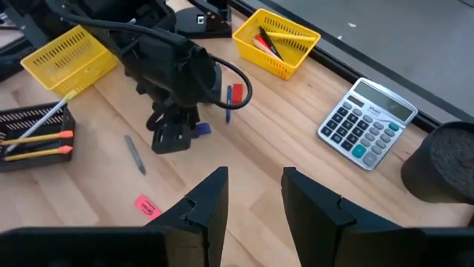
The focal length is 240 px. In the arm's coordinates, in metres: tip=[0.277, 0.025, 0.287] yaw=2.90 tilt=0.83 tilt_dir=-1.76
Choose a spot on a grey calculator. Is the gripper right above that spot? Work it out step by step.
Grey calculator: pixel (361, 129)
Spot straight below the gripper: (252, 232)
Gap right in the picture ≈ 0.202 m
Gap up in the picture ≈ 0.173 m
Picture right, in the arm's axes = (cos(yaw), sin(yaw)) = (cos(2.90), sin(2.90)) = (-0.971, 0.239)
Picture up, in the arm's axes = (-sin(yaw), cos(yaw)) = (-0.239, -0.971)
Move = gap right × picture right + gap up × picture up = 0.202 × (-0.971, 0.239) + 0.173 × (-0.239, -0.971) = (-0.237, -0.120) m
New position = tip + move = (0.277, 0.025) + (-0.237, -0.120) = (0.040, -0.095) m
Distance to move = √((-0.237)² + (-0.120)²) = 0.266 m
Lined up (within 0.02 m)? 0.266 ≥ 0.02, so no
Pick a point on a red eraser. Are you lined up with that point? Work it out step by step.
Red eraser: pixel (238, 87)
Spot straight below the gripper: (252, 232)
Gap right in the picture ≈ -0.022 m
Gap up in the picture ≈ 0.282 m
Picture right, in the arm's axes = (cos(yaw), sin(yaw)) = (cos(2.90), sin(2.90)) = (-0.971, 0.239)
Picture up, in the arm's axes = (-sin(yaw), cos(yaw)) = (-0.239, -0.971)
Move = gap right × picture right + gap up × picture up = -0.022 × (-0.971, 0.239) + 0.282 × (-0.239, -0.971) = (-0.046, -0.279) m
New position = tip + move = (0.277, 0.025) + (-0.046, -0.279) = (0.231, -0.254) m
Distance to move = √((-0.046)² + (-0.279)²) = 0.283 m
Lined up (within 0.02 m)? 0.283 ≥ 0.02, so no
